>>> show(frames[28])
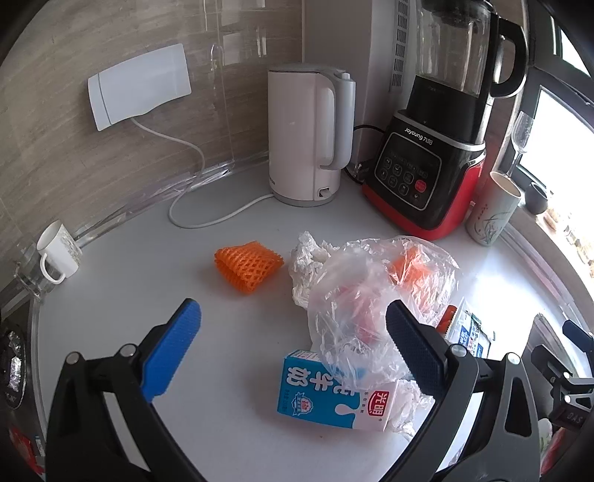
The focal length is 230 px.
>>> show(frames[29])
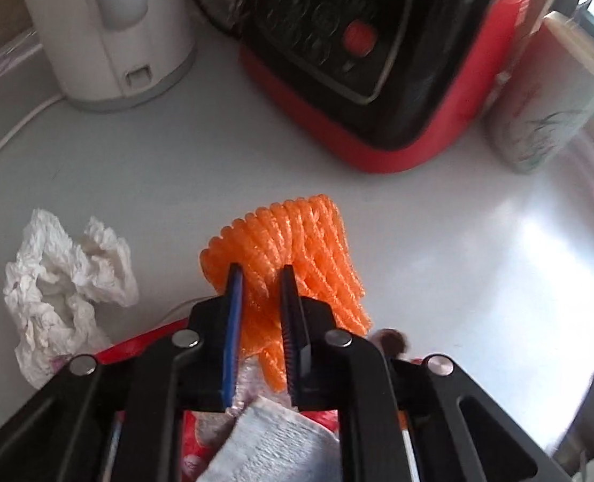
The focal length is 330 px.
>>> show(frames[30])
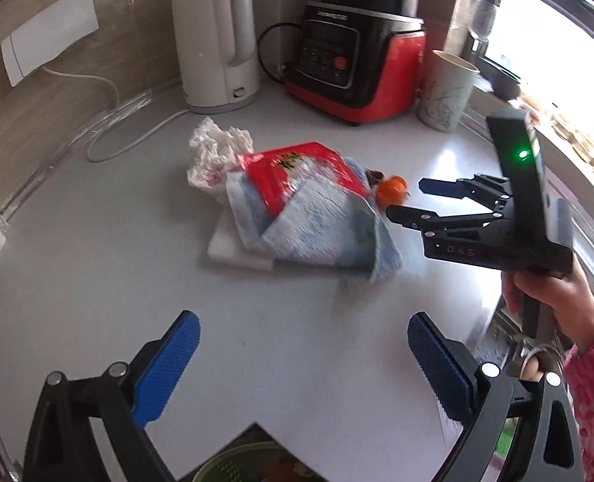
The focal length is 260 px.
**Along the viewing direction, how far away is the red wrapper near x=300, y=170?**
roughly 25.4 cm

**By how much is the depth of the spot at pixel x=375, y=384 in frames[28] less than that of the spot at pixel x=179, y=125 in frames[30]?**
24.2 cm

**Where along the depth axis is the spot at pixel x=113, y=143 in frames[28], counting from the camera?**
roughly 31.3 cm

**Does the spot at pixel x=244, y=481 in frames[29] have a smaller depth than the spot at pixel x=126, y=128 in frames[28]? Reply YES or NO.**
YES

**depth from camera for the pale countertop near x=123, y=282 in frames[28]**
roughly 31.0 cm

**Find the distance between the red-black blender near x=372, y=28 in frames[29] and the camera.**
roughly 15.2 cm

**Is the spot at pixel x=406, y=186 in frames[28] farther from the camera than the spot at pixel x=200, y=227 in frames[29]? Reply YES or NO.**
YES

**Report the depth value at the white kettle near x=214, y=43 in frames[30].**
roughly 29.2 cm

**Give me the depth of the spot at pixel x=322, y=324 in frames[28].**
roughly 18.8 cm

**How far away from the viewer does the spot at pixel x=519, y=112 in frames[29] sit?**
roughly 22.1 cm

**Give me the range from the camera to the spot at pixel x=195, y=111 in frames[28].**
roughly 38.1 cm

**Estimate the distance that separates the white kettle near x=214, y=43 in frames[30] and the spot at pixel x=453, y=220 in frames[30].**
roughly 39.0 cm

